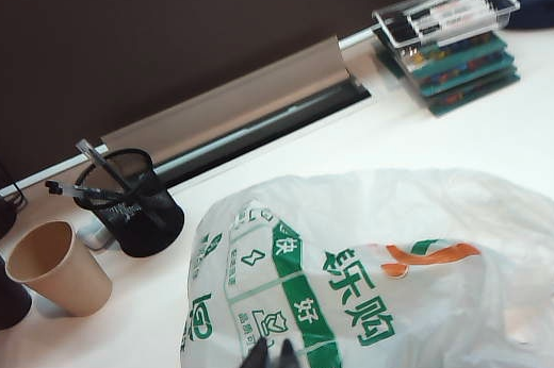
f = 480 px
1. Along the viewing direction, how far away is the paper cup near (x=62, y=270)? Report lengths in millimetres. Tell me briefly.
Maybe 478 mm.
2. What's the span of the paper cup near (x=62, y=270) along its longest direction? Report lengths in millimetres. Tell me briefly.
Maybe 111 mm.
